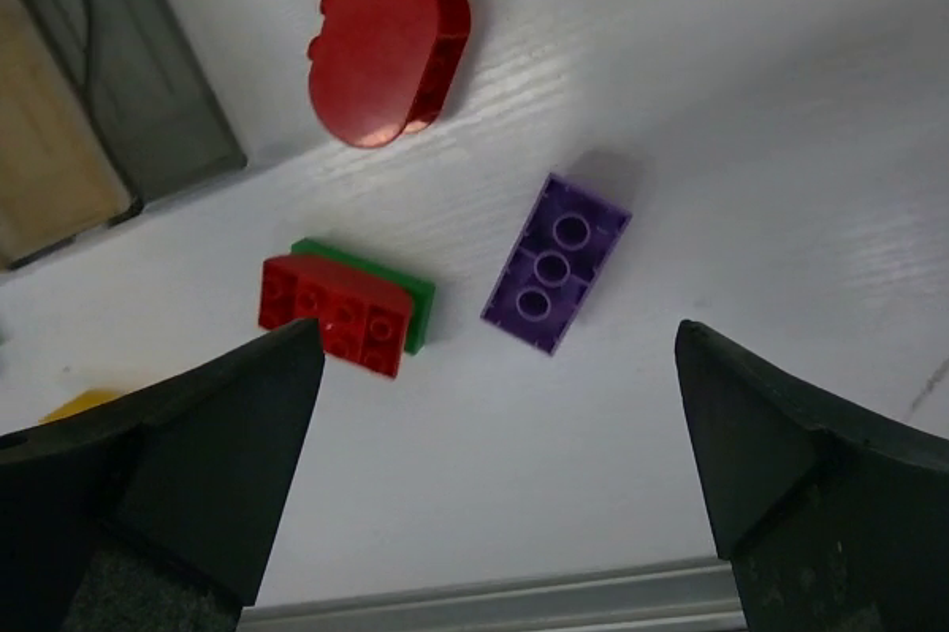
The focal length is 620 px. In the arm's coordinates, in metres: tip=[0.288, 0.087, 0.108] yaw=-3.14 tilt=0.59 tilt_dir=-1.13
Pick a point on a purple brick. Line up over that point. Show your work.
Purple brick: pixel (572, 230)
Where the gripper would land: (565, 242)
Offset right in the picture ≈ 0.002 m
Offset up in the picture ≈ 0.004 m
Picture right, in the arm's axes = (cos(yaw), sin(yaw)) = (cos(-3.14), sin(-3.14)) = (-1.000, -0.002)
Picture up, in the arm's axes = (-sin(yaw), cos(yaw)) = (0.002, -1.000)
Move = offset right · picture right + offset up · picture up = 0.002 · (-1.000, -0.002) + 0.004 · (0.002, -1.000) = (-0.002, -0.004) m
New position = tip + move = (0.288, 0.087) + (-0.002, -0.004) = (0.286, 0.083) m
Length of the move = √((-0.002)² + (-0.004)²) = 0.004 m
Lined up already (within 0.02 m)? 0.004 < 0.02, so yes
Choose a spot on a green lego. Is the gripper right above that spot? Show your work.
Green lego: pixel (420, 289)
Where the gripper would land: (565, 242)
Offset right in the picture ≈ -0.063 m
Offset up in the picture ≈ -0.030 m
Picture right, in the arm's axes = (cos(yaw), sin(yaw)) = (cos(-3.14), sin(-3.14)) = (-1.000, -0.002)
Picture up, in the arm's axes = (-sin(yaw), cos(yaw)) = (0.002, -1.000)
Move = offset right · picture right + offset up · picture up = -0.063 · (-1.000, -0.002) + (-0.030) · (0.002, -1.000) = (0.063, 0.030) m
New position = tip + move = (0.288, 0.087) + (0.063, 0.030) = (0.351, 0.117) m
Length of the move = √(0.063² + 0.030²) = 0.070 m
Lined up (within 0.02 m)? 0.070 ≥ 0.02, so no
